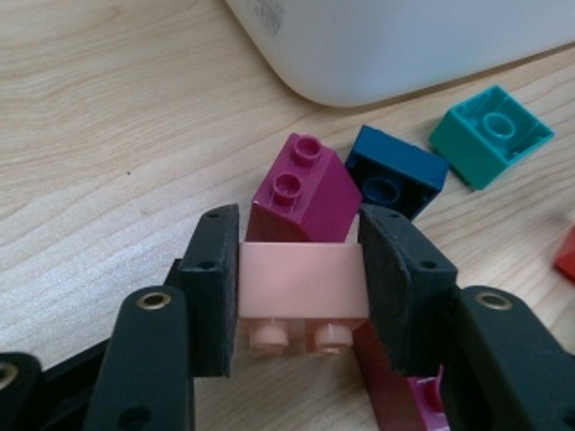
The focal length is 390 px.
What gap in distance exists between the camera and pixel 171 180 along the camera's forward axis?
146 millimetres

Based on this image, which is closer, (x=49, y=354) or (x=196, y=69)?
(x=49, y=354)

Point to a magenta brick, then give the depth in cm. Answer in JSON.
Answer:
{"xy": [304, 189], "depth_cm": 11.9}

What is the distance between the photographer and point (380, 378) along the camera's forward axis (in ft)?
0.31

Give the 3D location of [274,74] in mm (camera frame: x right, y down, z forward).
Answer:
(-7, -67, 183)

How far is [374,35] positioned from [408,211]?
0.06 meters

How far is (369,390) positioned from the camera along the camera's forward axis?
0.399ft

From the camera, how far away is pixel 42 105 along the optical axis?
0.15 meters

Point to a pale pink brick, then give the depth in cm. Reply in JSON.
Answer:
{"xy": [302, 284], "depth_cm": 8.7}

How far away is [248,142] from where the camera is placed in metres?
0.16

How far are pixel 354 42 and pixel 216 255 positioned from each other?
99 millimetres

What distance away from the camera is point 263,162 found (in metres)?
0.16

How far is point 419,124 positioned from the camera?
0.18m

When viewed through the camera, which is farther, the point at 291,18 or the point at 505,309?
the point at 291,18

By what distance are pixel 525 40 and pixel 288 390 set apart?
187 millimetres

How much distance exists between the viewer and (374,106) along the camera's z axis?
0.608 ft

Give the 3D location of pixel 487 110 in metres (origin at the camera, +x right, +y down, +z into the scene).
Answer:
(0.085, -0.045, 0.171)

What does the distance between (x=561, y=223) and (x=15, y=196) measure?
0.22 meters

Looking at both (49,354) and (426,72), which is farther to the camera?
(426,72)
